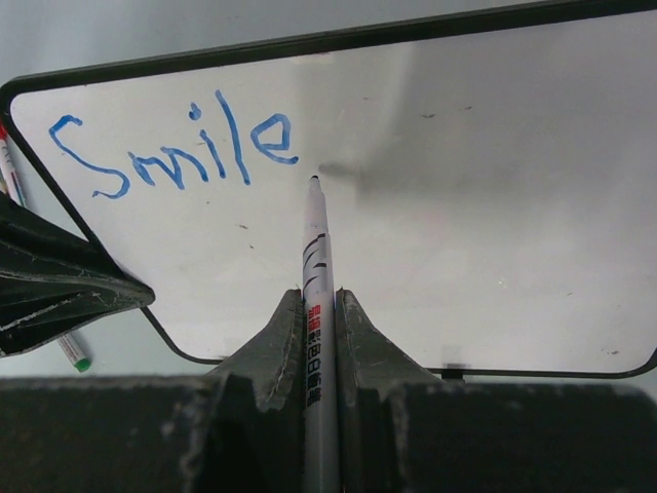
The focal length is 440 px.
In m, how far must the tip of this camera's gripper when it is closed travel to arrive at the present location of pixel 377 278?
0.093

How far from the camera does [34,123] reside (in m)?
0.210

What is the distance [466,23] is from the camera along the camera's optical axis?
0.143 meters

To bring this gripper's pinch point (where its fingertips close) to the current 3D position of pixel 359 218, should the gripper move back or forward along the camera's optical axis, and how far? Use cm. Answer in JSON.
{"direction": "forward", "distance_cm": 6.1}

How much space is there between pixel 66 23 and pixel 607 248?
0.471 metres

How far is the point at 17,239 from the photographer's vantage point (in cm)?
22.5

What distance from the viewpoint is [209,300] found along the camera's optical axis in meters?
0.282

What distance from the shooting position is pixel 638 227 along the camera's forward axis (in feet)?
0.593

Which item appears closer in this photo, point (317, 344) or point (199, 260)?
point (317, 344)

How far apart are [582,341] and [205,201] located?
0.211 m

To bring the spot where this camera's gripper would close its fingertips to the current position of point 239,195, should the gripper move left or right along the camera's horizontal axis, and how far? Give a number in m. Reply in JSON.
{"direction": "left", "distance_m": 0.041}

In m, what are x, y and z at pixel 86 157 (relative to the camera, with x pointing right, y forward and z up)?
(-0.122, 0.220, 0.045)

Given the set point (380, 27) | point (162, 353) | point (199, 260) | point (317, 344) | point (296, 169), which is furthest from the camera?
point (162, 353)

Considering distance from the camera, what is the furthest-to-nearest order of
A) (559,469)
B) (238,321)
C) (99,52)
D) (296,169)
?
(99,52) → (238,321) → (296,169) → (559,469)

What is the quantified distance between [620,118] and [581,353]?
0.142 meters

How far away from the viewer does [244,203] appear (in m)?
0.219

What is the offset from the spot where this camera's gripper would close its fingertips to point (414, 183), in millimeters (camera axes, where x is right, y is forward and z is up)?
(39, 41, 45)

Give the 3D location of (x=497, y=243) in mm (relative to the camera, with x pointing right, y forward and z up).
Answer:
(78, 204, 1)

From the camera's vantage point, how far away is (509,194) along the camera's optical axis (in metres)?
0.184

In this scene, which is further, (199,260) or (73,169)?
(199,260)

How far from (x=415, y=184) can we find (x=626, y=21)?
0.290 feet

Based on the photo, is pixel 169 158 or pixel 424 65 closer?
pixel 424 65

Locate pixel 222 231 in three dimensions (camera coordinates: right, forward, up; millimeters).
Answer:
(-57, 237, 8)

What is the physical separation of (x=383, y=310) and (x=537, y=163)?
0.119 meters

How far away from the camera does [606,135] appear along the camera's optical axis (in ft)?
0.520

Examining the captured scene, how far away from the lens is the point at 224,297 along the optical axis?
0.277 metres

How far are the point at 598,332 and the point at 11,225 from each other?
1.007 feet
